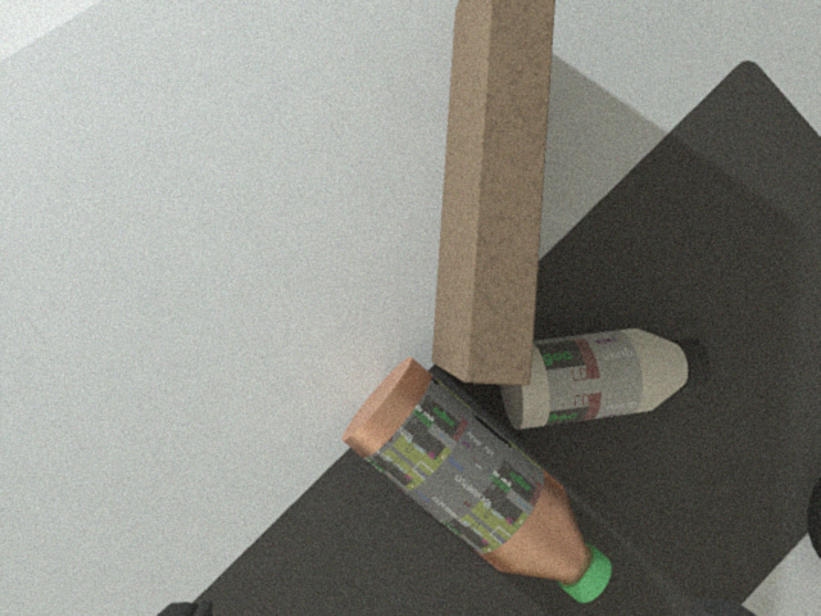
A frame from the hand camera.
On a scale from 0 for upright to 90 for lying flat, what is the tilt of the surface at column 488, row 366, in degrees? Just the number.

90

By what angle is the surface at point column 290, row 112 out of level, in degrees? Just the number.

0

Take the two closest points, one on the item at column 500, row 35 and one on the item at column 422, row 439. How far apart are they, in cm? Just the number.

0.6

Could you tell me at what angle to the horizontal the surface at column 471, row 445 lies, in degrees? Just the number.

29

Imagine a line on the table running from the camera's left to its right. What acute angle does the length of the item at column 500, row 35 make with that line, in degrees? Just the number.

86

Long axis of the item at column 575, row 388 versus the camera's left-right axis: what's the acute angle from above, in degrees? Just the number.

7

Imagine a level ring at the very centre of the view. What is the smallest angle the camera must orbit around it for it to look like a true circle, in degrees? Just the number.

6

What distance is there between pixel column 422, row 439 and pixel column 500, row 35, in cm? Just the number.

19.7

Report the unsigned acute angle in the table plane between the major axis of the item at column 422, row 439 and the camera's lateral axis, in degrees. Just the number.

41

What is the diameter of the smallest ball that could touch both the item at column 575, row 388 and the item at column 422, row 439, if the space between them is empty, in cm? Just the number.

0.8

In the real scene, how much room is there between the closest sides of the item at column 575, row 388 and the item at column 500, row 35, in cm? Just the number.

1.0

